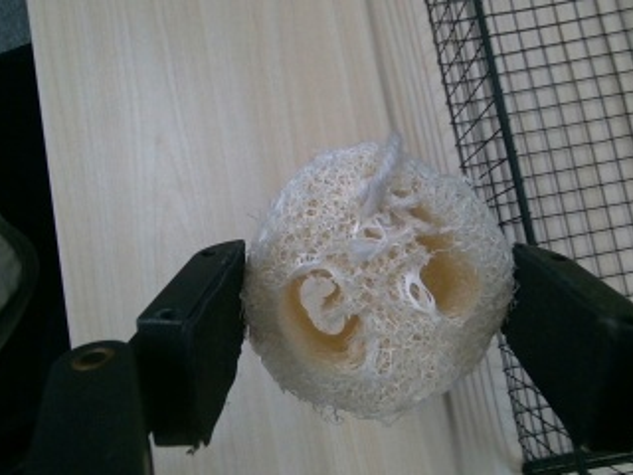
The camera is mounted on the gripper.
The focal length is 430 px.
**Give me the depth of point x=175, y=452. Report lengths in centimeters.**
24.8 centimeters or so.

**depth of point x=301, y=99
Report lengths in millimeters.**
I'd estimate 264 millimeters.

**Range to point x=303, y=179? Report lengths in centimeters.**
8.3 centimeters from the camera.

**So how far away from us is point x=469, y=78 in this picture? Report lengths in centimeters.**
Its depth is about 25.8 centimeters.

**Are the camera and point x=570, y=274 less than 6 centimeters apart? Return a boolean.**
False

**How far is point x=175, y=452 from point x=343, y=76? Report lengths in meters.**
roughly 0.243 meters

